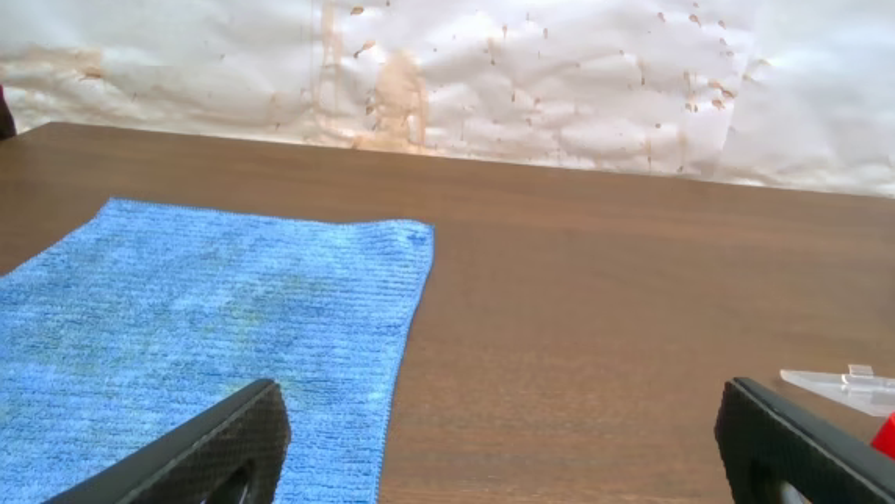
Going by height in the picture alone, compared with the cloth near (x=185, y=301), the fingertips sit lower.
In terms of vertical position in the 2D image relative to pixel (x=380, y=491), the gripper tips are further up.
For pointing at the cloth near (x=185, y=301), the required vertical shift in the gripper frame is down.
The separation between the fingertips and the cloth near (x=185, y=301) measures 34.3 centimetres.
